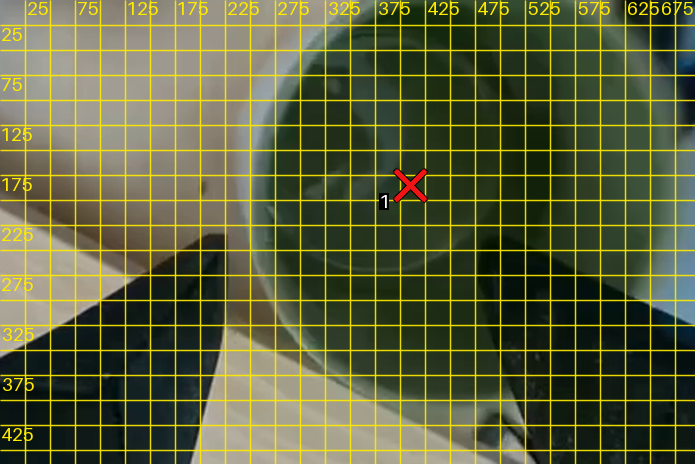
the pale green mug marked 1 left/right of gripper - right
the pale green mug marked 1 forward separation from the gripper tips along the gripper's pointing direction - 9.6 cm
